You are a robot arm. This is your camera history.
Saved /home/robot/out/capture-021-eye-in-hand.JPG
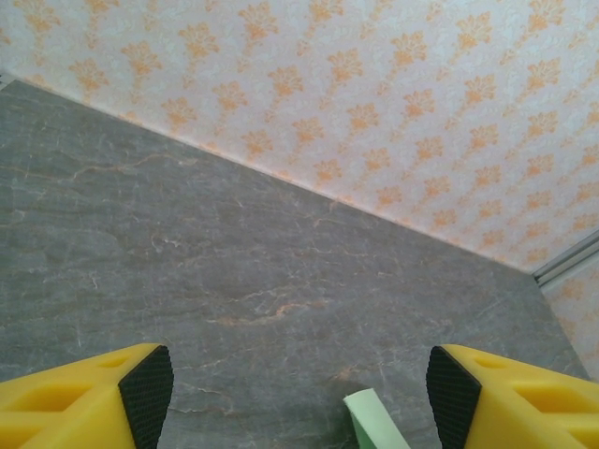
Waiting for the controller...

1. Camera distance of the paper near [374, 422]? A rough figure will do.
roughly 42 cm
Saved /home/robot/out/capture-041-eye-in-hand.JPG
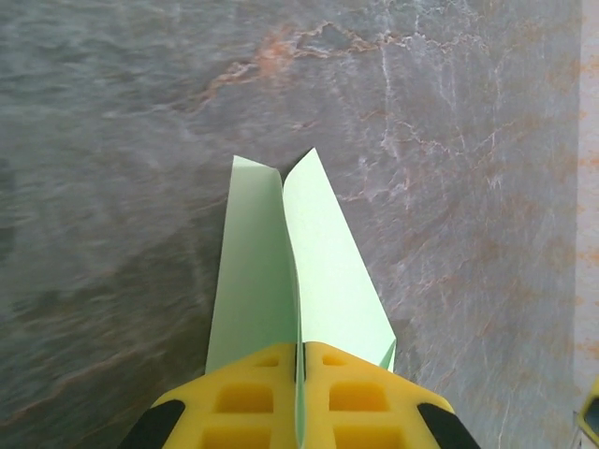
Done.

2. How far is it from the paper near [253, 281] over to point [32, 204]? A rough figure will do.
roughly 5 cm
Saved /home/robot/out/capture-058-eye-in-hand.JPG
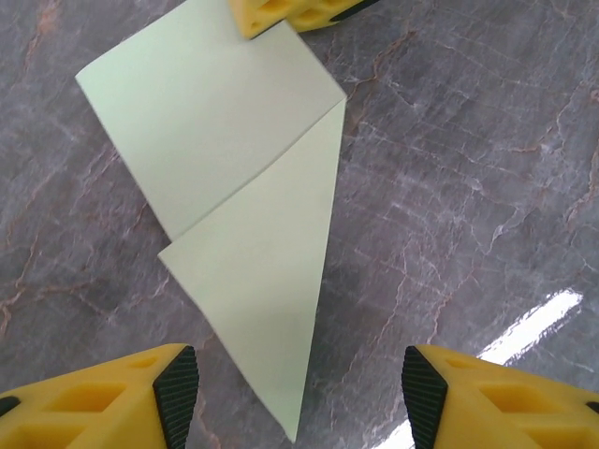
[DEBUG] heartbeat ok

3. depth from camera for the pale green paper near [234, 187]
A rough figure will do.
roughly 16 cm
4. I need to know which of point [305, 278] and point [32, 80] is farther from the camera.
point [32, 80]
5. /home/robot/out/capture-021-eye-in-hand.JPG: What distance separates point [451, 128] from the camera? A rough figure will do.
roughly 64 cm
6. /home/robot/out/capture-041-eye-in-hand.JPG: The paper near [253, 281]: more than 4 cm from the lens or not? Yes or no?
yes
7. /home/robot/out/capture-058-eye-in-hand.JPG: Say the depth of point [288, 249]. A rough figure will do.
roughly 16 cm
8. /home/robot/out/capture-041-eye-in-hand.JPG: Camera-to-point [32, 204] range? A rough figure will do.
roughly 7 cm
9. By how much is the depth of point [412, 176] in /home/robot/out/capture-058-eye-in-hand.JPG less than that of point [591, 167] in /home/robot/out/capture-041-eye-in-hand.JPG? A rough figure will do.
38 cm
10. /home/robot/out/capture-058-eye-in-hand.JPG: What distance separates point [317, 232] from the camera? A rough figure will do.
roughly 16 cm
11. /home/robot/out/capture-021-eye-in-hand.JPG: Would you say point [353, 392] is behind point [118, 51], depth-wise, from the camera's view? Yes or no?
no
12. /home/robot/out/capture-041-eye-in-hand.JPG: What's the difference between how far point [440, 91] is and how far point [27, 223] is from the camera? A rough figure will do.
roughly 12 cm
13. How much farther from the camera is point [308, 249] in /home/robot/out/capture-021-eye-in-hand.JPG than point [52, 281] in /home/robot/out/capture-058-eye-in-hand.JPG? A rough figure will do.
42 cm
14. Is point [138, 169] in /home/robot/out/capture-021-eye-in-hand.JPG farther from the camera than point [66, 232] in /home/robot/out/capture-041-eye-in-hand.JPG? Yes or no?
yes
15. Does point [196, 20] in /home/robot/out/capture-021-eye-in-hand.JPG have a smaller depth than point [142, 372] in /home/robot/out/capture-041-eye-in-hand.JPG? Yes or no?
no
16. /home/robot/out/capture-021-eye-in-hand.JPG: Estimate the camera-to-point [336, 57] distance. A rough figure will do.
roughly 56 cm
